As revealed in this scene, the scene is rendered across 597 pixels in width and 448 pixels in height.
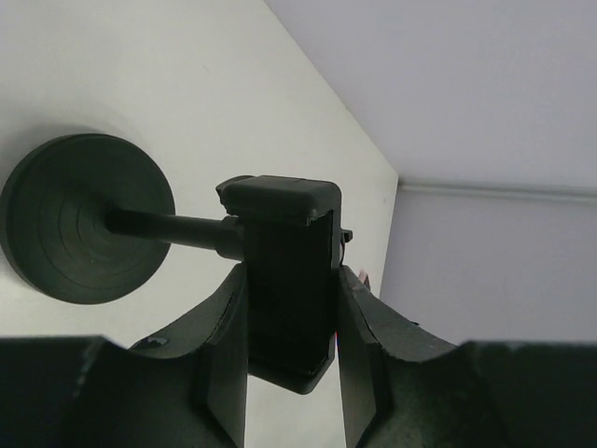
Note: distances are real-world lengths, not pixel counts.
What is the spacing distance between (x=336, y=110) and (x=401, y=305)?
0.578 metres

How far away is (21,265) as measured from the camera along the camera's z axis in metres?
0.204

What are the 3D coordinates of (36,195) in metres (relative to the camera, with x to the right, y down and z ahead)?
(-0.149, -0.019, 0.205)

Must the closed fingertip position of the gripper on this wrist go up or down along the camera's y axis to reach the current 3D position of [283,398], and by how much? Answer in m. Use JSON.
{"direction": "down", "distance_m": 0.233}

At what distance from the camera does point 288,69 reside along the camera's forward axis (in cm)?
43.9

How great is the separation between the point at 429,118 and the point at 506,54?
0.179 m

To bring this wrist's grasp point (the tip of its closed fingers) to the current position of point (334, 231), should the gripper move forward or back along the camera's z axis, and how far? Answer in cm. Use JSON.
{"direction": "back", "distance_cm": 2.1}

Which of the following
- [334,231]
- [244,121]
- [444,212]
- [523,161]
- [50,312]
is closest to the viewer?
[334,231]

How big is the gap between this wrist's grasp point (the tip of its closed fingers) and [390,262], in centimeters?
86.7

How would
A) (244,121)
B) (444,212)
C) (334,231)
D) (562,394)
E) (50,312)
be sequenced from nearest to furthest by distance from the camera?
(562,394)
(334,231)
(50,312)
(244,121)
(444,212)

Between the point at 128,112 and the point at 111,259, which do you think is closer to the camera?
the point at 111,259

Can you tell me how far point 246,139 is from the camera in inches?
15.36

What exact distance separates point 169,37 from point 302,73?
0.699 ft

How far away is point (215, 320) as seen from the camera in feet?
0.290

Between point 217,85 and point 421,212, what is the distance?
0.745m

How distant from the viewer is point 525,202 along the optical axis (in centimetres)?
86.6

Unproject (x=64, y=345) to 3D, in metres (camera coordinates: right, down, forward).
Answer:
(-0.022, 0.011, 0.034)

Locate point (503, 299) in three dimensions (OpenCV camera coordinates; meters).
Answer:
(0.478, 0.163, 0.855)

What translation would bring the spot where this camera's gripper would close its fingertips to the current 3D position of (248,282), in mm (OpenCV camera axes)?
(-17, 2, -18)

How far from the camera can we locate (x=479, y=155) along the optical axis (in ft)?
2.228

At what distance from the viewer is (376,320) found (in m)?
0.088

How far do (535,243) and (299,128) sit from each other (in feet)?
2.218

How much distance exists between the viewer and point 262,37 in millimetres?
388

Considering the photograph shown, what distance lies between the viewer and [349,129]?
0.630 m

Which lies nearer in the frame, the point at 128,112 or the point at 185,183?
the point at 128,112

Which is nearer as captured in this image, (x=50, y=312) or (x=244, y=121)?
(x=50, y=312)

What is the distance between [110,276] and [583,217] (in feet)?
3.124
